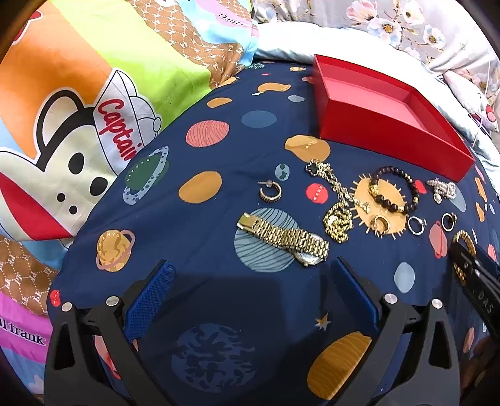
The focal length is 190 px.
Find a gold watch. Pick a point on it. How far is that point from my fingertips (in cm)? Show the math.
Where the fingertips would meet: at (249, 253), depth ≈ 13.1 cm
Gold watch: at (308, 247), depth ≈ 12.1 cm
Forward = object depth - fingertip depth = 12.1 - 13.1 = -1.0 cm
Right of the fingertips ≈ 3.8 cm
Down from the fingertips ≈ -0.5 cm
Straight-line distance = sqrt(forward^2 + right^2 + down^2) = sqrt((-1.0)^2 + 3.8^2 + (-0.5)^2) = 4.0 cm
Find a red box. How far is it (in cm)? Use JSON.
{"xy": [367, 109], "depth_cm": 14.0}
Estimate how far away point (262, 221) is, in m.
0.14
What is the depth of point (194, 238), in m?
0.13
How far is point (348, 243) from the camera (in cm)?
12.8
